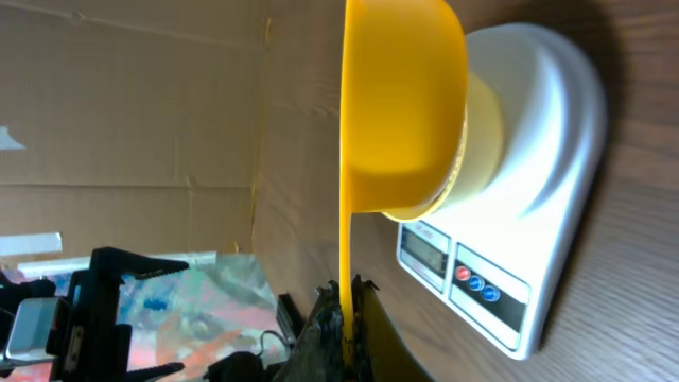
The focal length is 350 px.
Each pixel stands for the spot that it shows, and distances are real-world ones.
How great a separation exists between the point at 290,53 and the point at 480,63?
584 mm

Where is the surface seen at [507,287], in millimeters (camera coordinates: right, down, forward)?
(119, 68, 237)

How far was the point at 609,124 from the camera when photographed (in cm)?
20.0

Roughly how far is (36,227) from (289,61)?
2.415ft

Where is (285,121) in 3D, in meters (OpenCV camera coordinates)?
(-0.111, -0.149, 0.759)

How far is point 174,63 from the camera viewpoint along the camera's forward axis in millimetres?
842

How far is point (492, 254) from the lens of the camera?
0.246 m

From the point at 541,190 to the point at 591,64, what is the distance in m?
0.084

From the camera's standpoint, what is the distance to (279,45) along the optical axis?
2.692 feet

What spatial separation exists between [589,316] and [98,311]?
401mm

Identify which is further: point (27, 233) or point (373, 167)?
point (27, 233)

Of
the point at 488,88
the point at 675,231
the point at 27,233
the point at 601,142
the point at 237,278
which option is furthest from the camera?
the point at 237,278

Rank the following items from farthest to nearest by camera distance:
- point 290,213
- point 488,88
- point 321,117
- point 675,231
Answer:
point 290,213 → point 321,117 → point 488,88 → point 675,231

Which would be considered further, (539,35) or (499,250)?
(499,250)

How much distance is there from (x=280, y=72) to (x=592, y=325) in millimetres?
755

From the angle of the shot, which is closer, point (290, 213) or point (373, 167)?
point (373, 167)

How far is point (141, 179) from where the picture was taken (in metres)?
0.890

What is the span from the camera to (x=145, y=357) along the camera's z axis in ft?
3.380

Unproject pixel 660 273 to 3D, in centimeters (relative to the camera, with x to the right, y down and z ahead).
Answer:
(17.0, 4.4, 17.9)

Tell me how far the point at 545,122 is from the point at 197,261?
100.7 cm

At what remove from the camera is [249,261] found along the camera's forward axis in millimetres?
1089

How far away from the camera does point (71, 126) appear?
2.603ft

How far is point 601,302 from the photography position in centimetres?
20.3
